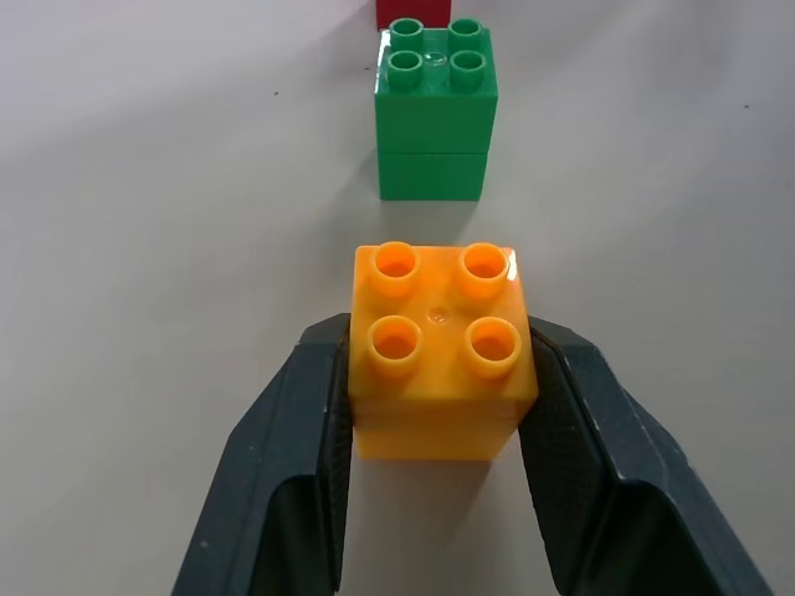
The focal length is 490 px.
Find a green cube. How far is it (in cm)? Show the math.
Position in the image: (437, 77)
Endpoints: (436, 29), (436, 153)
Apparent size = 153 - 29 = 124 px
Real size ≈ 3.6 cm
Distance = focal length × real size / apparent size = 490 × 3.6 / 124 = 14.2 cm
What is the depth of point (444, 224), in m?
0.148
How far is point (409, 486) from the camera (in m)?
0.098
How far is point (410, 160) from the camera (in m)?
0.143
